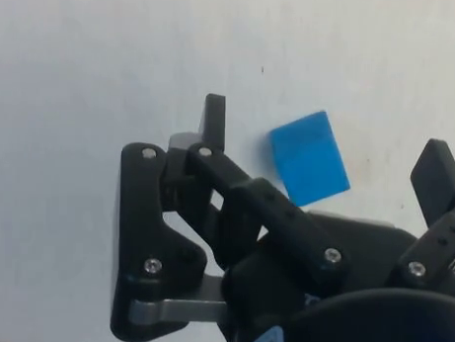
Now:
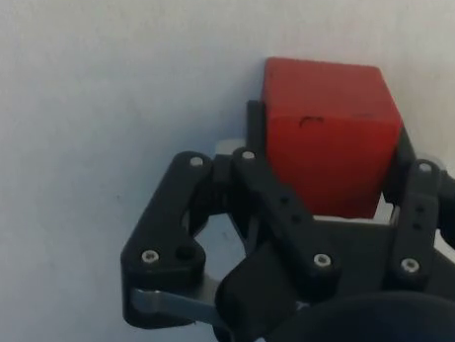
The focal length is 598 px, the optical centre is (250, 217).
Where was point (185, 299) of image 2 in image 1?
moved
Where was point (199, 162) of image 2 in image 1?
moved
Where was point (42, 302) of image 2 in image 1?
[158, 23]
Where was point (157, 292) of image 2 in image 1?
moved
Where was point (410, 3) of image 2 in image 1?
out of view
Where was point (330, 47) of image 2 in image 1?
out of view
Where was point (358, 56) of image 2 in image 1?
out of view
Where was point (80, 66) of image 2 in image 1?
out of view
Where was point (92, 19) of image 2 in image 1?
out of view
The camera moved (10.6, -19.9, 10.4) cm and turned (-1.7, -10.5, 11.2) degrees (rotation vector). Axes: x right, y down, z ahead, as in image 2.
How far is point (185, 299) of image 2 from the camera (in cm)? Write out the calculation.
In image 1: it moved, so can't triangulate
Depth ≈ 15.4 cm
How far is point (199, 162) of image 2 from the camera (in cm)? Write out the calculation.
In image 1: it moved, so can't triangulate
Depth ≈ 19.6 cm
